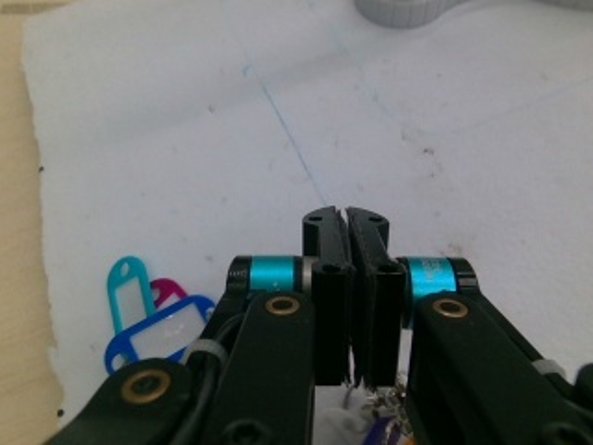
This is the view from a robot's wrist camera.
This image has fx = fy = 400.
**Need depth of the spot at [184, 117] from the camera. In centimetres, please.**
22.9 centimetres.

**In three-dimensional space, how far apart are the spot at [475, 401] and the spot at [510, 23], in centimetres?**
26.0 centimetres.

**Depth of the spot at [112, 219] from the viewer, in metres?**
0.204 metres.

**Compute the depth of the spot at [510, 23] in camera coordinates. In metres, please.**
0.240 metres.

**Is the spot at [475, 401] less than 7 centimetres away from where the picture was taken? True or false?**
True.

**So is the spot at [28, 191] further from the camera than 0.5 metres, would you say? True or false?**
False.

